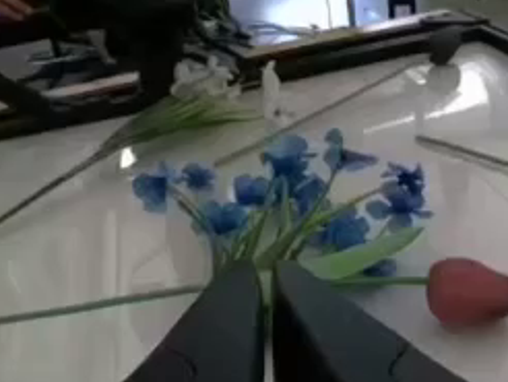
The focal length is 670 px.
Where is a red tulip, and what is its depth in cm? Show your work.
Pixel: (475, 294)
Edges: (474, 261), (474, 325)
Span in the image = 325 - 261 = 64 px
Actual span ~ 3.2 cm
Depth = focal length * actual span / span in the image = 670 * 3.2 / 64 = 33.5 cm
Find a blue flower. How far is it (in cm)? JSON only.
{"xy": [397, 207], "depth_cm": 41.1}
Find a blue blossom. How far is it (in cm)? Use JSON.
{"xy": [195, 176], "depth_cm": 53.1}
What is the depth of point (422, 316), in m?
0.358
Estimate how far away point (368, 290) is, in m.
0.386
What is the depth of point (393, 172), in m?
0.411
